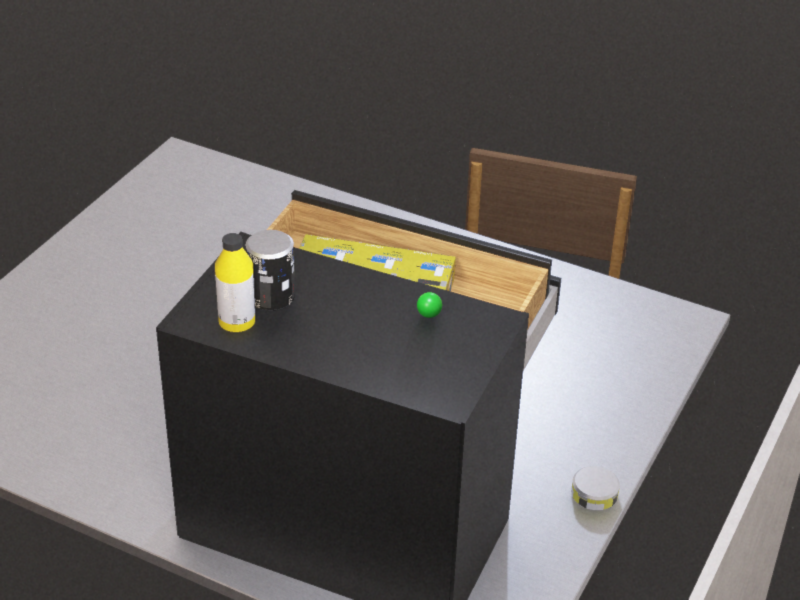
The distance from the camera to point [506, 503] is 8.6 ft.
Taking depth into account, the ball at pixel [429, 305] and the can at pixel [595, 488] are 1.9 ft apart.
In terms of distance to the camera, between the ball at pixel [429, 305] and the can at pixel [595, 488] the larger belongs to the can.
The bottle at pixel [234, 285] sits 7.5 ft from the camera.
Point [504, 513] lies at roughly 8.6 ft from the camera.
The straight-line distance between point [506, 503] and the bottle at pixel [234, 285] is 2.2 ft.
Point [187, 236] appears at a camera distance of 10.9 ft.
